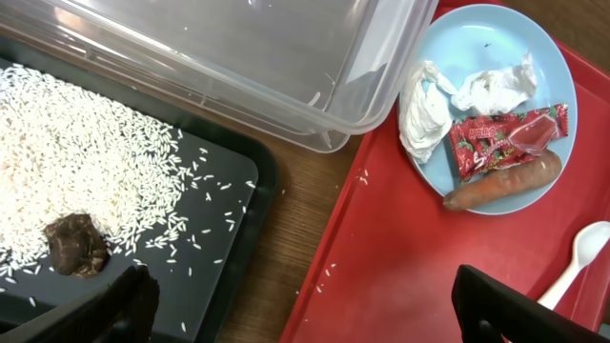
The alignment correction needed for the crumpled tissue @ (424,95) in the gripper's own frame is 92 millimetres right and 21 millimetres up.
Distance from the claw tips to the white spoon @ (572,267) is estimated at 336 millimetres.
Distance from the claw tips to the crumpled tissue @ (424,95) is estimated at 193 millimetres.
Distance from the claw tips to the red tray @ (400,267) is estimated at 201 millimetres.
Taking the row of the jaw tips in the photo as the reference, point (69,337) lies below it.
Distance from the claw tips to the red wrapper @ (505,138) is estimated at 247 millimetres.
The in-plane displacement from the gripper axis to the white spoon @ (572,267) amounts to 261 millimetres right and 143 millimetres down.
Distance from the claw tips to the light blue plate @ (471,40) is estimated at 290 millimetres.
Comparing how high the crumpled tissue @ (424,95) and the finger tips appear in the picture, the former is higher.
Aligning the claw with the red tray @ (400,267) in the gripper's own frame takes 84 millimetres right and 122 millimetres down.
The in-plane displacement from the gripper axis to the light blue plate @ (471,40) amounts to 154 millimetres right and 57 millimetres up.
